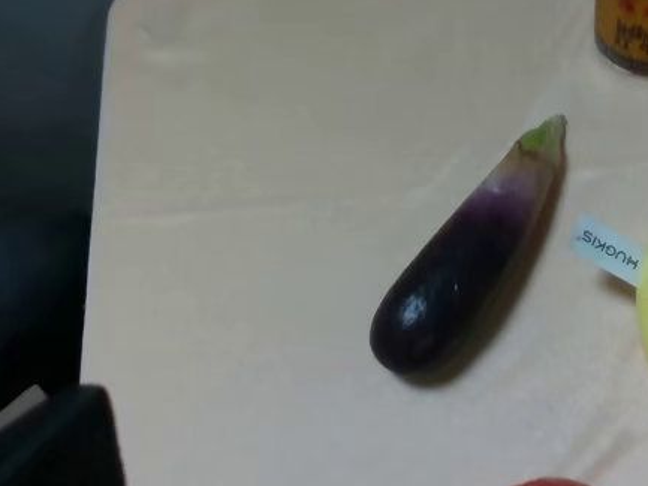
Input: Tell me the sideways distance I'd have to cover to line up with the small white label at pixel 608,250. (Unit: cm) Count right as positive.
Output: +6.7
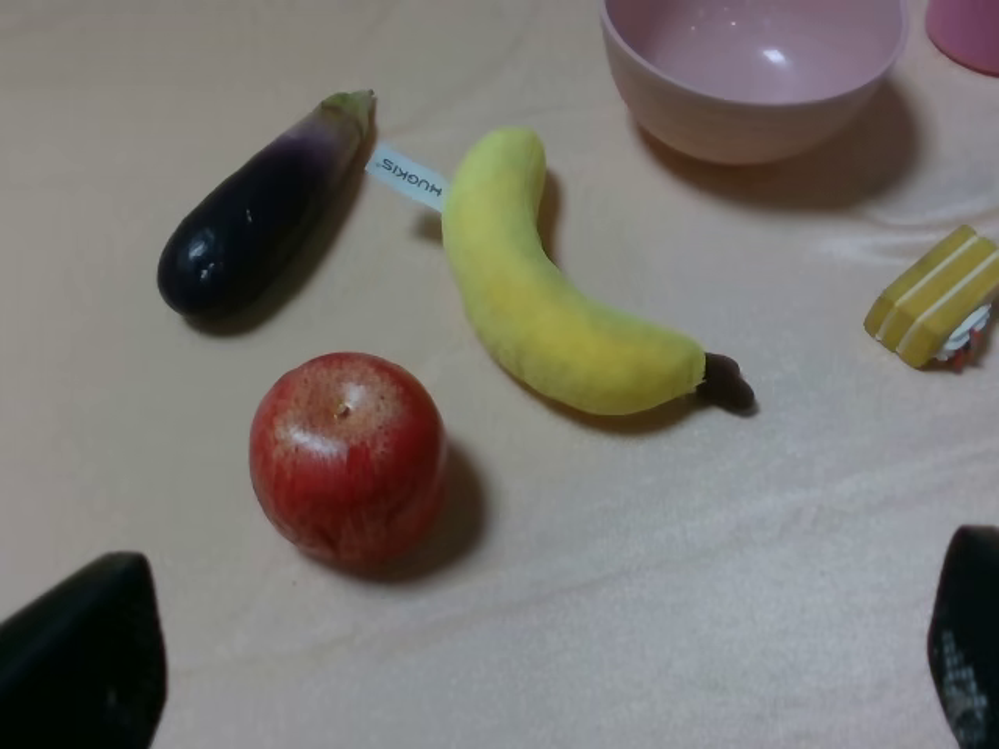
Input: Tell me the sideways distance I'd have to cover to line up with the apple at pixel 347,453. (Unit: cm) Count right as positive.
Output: -5.8
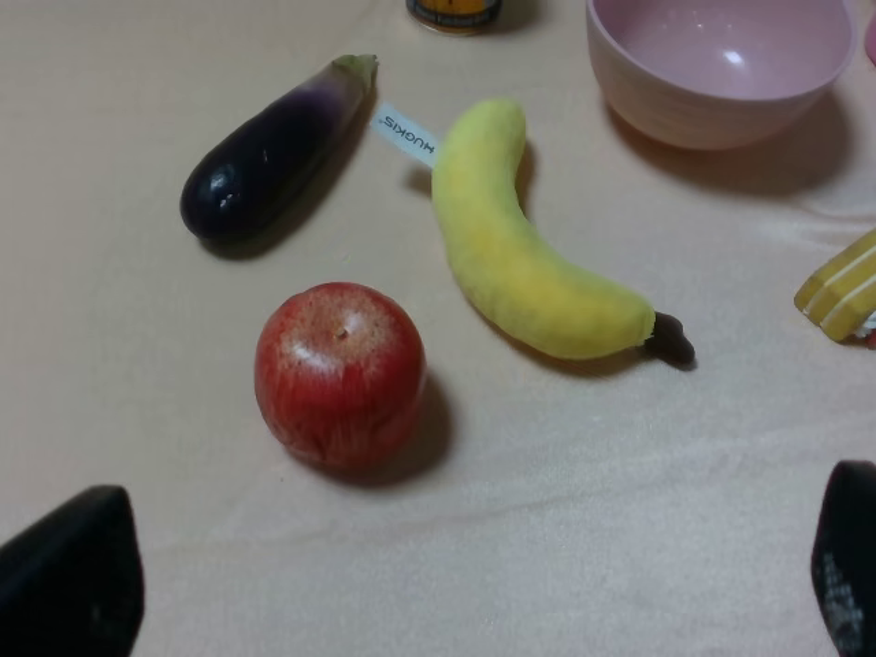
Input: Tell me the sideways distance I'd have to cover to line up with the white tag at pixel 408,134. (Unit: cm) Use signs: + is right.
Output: -2.1
